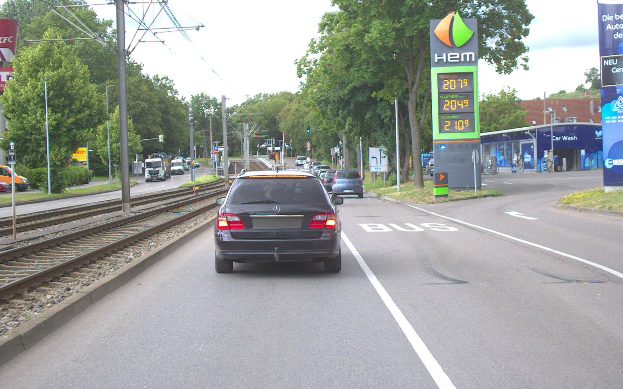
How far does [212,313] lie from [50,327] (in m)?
2.22

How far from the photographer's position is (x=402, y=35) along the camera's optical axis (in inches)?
1955

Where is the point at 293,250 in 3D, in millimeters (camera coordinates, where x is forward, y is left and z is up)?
(14512, 212, -773)

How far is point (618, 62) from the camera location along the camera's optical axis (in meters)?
36.2

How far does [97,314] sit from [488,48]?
38.9 meters

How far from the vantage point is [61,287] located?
13761 millimetres

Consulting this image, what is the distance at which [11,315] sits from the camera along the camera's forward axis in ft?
36.0

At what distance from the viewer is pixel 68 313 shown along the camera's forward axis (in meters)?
10.7

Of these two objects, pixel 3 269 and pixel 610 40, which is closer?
pixel 3 269

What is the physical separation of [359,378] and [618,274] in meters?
8.74

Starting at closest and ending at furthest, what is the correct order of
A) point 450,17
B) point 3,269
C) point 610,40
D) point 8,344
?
point 8,344, point 3,269, point 610,40, point 450,17

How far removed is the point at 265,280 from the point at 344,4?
37.1 meters

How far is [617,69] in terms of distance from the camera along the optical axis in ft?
119

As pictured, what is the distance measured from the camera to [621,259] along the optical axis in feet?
59.1

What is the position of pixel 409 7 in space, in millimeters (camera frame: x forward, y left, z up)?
(50605, -4539, 8296)

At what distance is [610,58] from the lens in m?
36.3

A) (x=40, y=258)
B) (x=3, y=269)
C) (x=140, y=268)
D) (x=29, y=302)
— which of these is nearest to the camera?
(x=29, y=302)

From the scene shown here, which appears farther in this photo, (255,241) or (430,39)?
(430,39)

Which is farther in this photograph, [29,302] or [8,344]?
[29,302]

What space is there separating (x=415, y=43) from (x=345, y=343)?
47.0 meters

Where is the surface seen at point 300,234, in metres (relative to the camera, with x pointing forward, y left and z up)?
(14.50, 0.11, -0.57)

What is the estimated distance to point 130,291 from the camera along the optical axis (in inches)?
549

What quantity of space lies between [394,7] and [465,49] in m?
4.60
